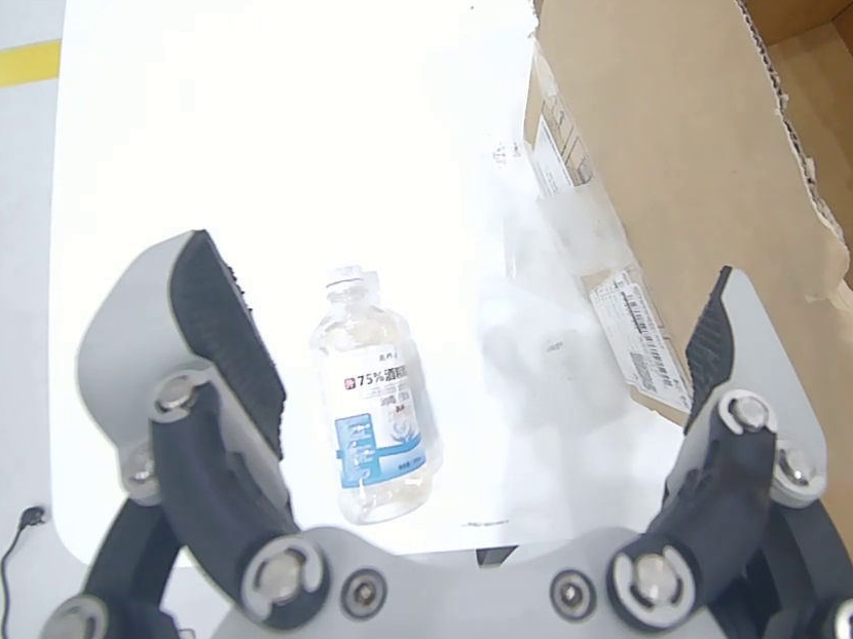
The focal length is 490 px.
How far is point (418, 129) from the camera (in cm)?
43.1
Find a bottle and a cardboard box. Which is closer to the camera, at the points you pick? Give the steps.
Bottle: at (356, 346), depth ≈ 34.6 cm
Cardboard box: at (845, 68), depth ≈ 42.5 cm
Compare the depths: 34.6 < 42.5
Answer: bottle
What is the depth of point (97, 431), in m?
0.40
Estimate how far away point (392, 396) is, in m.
0.34
